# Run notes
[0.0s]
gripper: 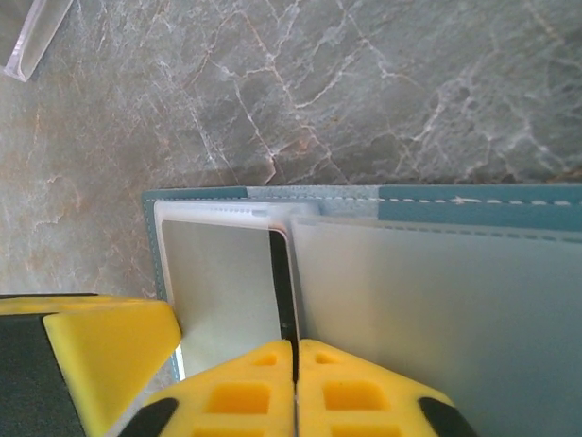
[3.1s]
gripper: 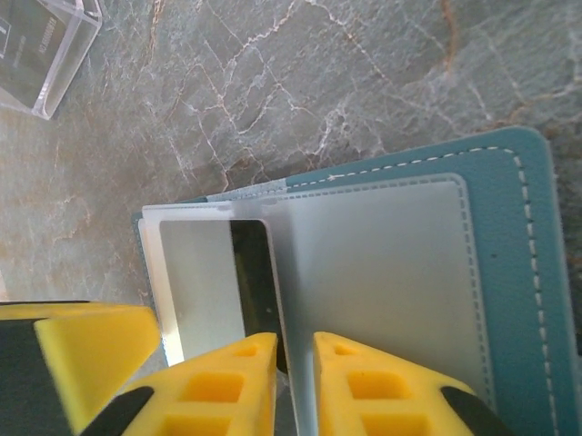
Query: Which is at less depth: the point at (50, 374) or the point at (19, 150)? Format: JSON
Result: {"result": "point at (50, 374)"}
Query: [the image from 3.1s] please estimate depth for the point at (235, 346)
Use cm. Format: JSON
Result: {"result_cm": 8.0}
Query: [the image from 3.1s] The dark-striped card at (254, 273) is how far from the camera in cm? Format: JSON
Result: {"result_cm": 10.0}
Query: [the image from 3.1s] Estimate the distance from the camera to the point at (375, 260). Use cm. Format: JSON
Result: {"result_cm": 7.8}
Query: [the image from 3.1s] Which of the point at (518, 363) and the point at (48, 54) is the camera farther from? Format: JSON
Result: {"result": "point at (48, 54)"}
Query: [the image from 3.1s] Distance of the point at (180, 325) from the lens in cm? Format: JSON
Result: {"result_cm": 13.6}
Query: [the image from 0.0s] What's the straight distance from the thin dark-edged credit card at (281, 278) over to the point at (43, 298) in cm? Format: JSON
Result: {"result_cm": 9.5}
